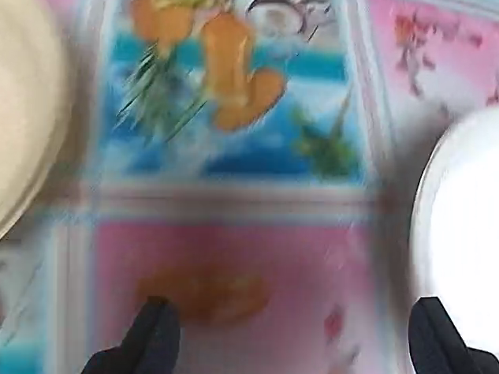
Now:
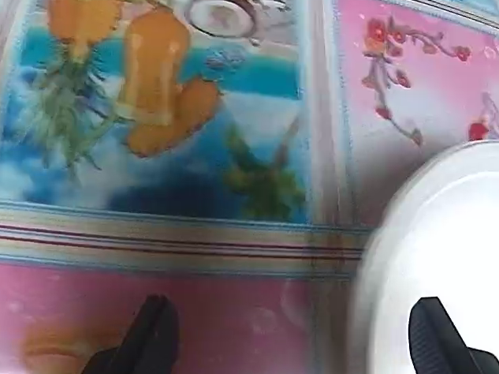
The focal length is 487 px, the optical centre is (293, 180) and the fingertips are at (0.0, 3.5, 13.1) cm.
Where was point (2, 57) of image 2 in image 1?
[98, 56]
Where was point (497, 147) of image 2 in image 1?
out of view
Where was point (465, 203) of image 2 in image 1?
[489, 157]
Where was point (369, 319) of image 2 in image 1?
[417, 262]
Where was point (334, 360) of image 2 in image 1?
[394, 290]
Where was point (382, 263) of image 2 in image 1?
[423, 217]
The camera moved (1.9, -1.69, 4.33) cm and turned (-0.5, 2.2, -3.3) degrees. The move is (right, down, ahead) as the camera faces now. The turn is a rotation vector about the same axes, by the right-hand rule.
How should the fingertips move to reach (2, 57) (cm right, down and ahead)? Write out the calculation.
Match in image 1: (98, 56)
Lens distortion: too large to triangulate
Depth by eye ≈ 16.6 cm
Right of the camera ≈ -11.7 cm
Down from the camera ≈ -4.9 cm
From the fingertips = (right, down, depth) − fingertips = (-11.7, -4.9, 16.6) − (0.0, 3.5, 13.1) = (-11.7, -8.4, 3.5) cm
Would closing now pinch that exact spot? no
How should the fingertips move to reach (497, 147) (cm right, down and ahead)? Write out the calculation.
Match in image 1: out of view, so can't triangulate
Depth by eye ≈ 16.4 cm
Right of the camera ≈ 7.3 cm
Down from the camera ≈ -1.2 cm
From the fingertips = (right, down, depth) − fingertips = (7.3, -1.2, 16.4) − (0.0, 3.5, 13.1) = (7.3, -4.7, 3.3) cm
Would closing now pinch that exact spot? no
